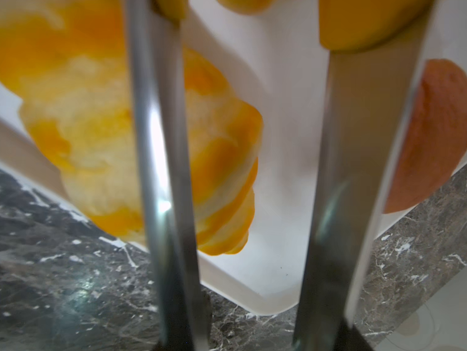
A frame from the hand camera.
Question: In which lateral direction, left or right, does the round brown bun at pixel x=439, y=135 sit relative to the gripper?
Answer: The round brown bun at pixel x=439, y=135? right.

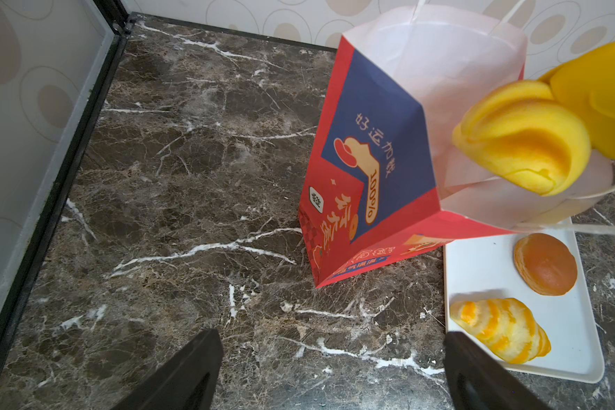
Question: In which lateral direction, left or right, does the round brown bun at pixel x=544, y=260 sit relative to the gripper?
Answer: The round brown bun at pixel x=544, y=260? right.

